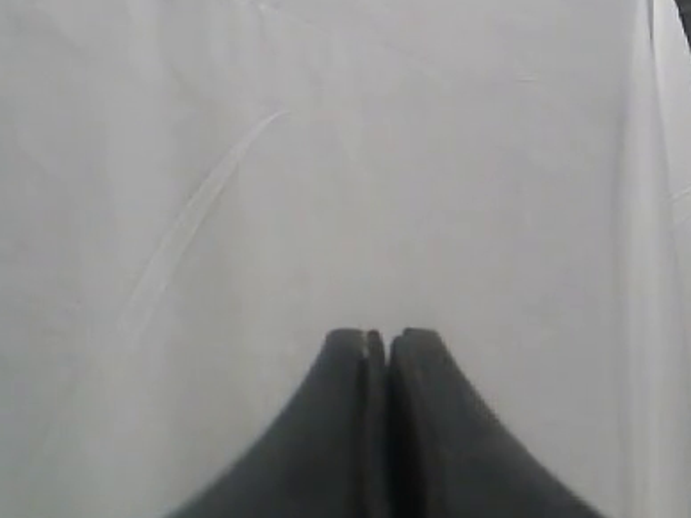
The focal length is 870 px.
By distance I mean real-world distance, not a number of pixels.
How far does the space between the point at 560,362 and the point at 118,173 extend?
0.532 m

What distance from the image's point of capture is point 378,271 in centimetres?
86.7

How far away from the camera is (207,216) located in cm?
77.7

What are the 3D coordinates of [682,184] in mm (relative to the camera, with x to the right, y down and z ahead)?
(399, -88, 1015)

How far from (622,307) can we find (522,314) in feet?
0.499

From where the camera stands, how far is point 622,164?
1.037 metres

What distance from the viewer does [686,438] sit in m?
1.050

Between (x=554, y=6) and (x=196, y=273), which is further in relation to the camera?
(x=554, y=6)

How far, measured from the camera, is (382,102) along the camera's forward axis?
2.850ft

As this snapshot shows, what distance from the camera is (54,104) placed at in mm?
707

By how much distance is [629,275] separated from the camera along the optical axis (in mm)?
1029

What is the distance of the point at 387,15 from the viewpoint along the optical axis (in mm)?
871

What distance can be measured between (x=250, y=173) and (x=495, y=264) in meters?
0.300

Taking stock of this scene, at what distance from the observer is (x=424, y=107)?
89.6 cm

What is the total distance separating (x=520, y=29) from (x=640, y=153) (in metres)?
0.213

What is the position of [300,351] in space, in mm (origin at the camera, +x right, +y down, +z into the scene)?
(-42, 86, 825)

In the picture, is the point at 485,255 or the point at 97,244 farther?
the point at 485,255

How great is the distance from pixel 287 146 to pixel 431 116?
17.3cm

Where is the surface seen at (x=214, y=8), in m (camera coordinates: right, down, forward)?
(-0.116, -0.224, 0.776)

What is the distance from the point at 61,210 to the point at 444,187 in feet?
1.260

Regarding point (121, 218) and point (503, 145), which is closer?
point (121, 218)
